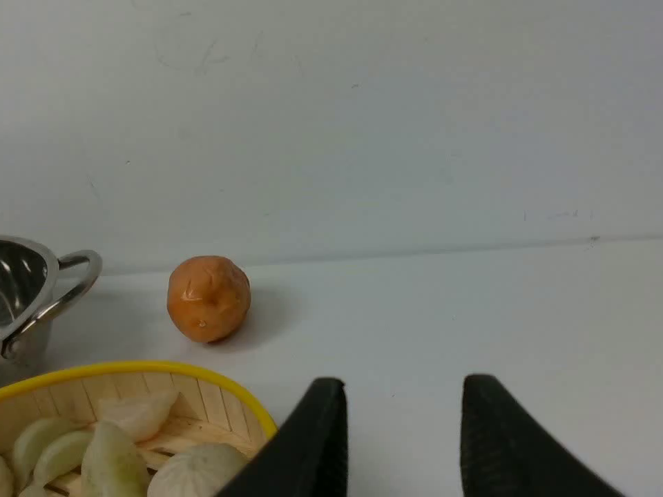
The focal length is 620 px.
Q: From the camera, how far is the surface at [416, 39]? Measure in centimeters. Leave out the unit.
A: 49.7
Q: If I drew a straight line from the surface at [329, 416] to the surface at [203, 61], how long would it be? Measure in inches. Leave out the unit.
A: 18.3
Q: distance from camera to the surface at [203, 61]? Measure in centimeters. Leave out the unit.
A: 51.3
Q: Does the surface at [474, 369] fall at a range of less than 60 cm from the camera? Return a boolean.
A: true
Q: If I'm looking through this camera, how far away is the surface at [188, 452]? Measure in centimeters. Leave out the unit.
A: 29.7
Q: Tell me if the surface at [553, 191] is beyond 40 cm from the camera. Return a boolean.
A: true
